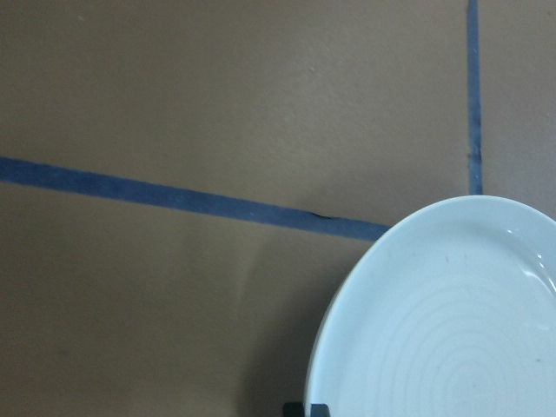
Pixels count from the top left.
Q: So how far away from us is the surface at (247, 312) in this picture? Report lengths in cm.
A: 17.8 centimeters
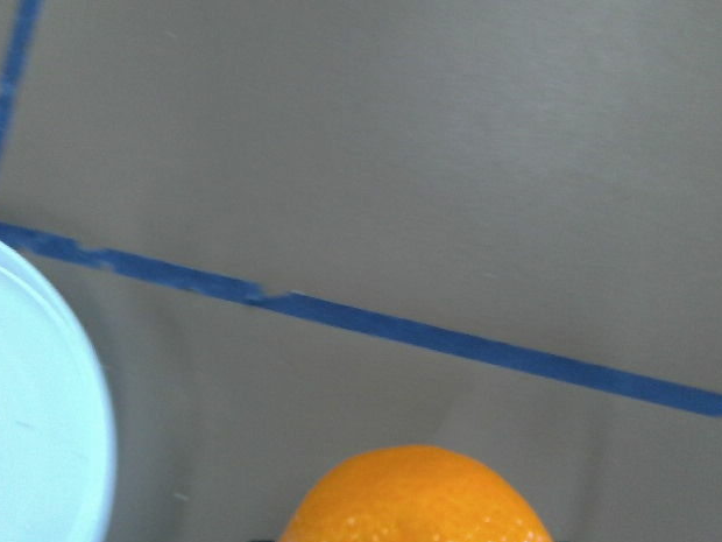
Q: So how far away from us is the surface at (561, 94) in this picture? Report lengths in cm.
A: 23.0 centimeters
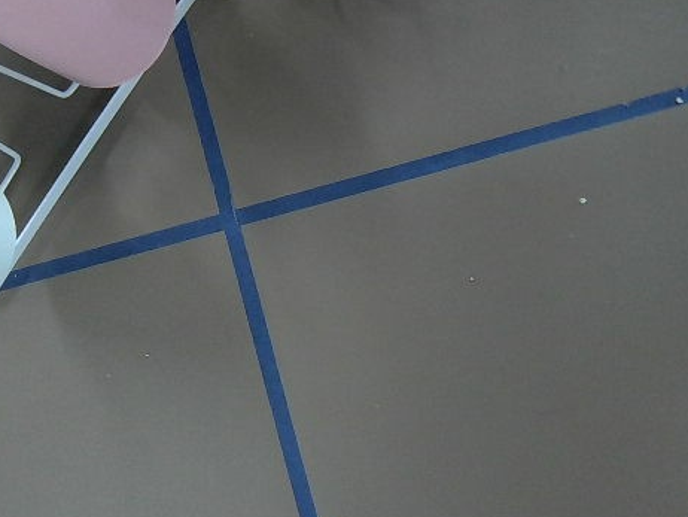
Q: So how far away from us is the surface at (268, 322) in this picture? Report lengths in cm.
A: 39.1 centimeters
